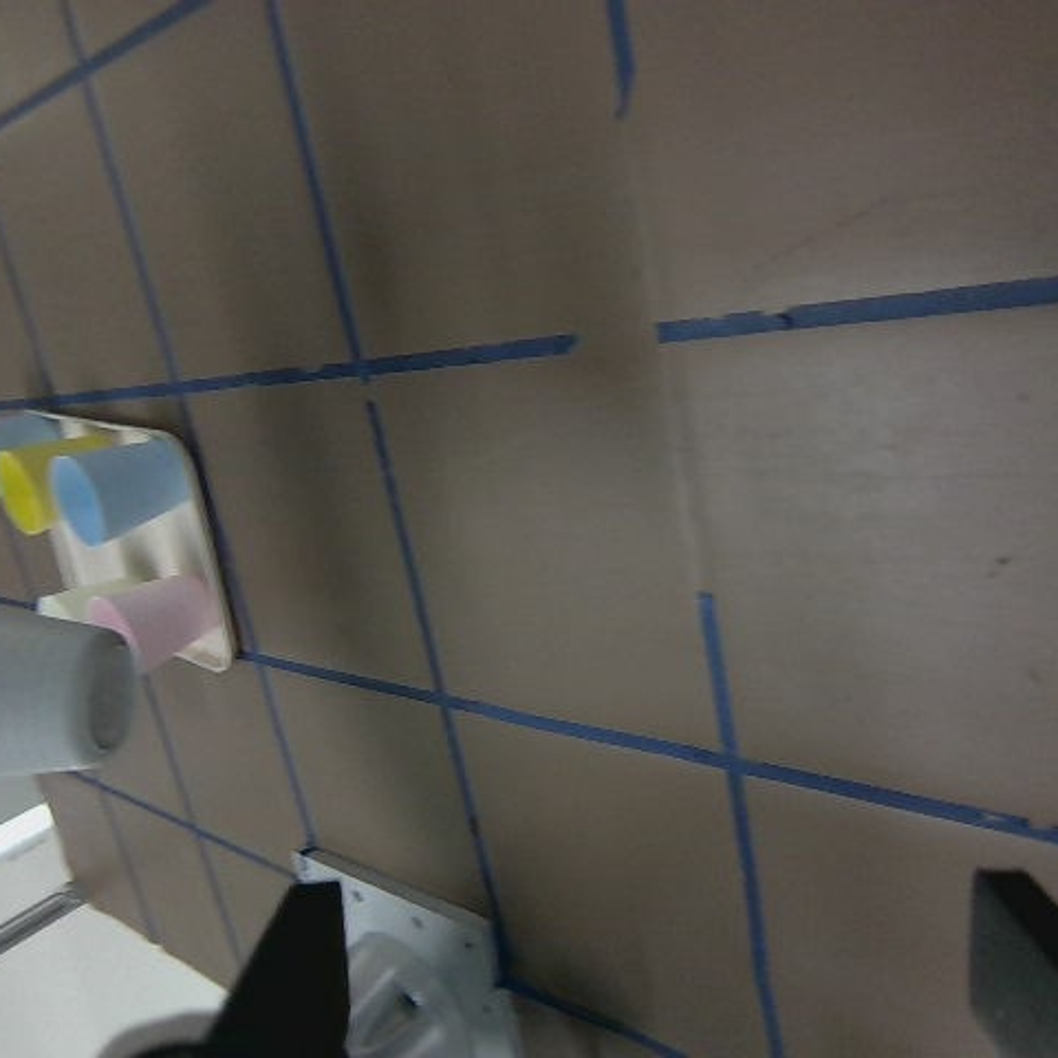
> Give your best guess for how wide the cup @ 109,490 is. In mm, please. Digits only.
65
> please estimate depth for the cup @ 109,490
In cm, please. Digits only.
78.4
